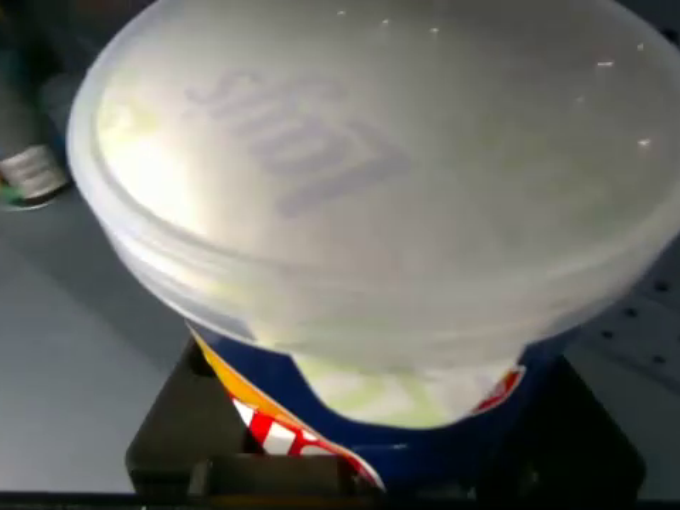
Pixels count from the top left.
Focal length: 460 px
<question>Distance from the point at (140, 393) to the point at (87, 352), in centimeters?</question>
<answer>~4 centimeters</answer>
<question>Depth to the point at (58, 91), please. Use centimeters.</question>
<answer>~41 centimeters</answer>
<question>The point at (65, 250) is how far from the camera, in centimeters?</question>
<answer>~31 centimeters</answer>
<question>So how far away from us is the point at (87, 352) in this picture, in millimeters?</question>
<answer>~260 millimeters</answer>
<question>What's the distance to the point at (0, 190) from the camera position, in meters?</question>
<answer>~0.30 meters</answer>
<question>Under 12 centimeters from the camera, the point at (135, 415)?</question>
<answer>no</answer>
